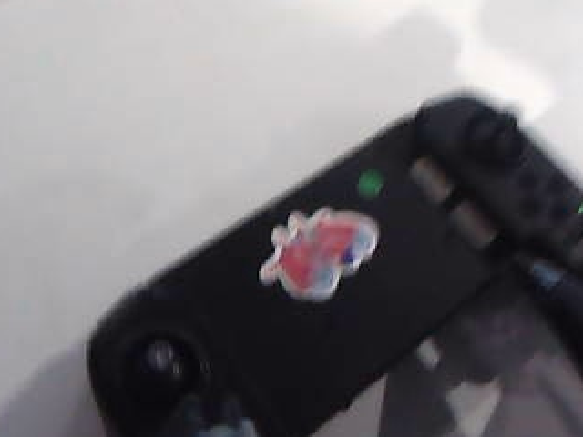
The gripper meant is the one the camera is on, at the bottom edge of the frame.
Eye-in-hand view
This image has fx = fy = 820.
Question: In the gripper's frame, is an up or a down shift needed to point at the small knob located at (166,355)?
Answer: Down.

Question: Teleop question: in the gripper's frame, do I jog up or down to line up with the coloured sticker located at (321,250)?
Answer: Down.

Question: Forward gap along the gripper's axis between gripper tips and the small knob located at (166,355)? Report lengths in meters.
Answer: 0.145 m.

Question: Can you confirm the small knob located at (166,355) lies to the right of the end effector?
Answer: no

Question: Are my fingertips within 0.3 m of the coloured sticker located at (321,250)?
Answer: yes

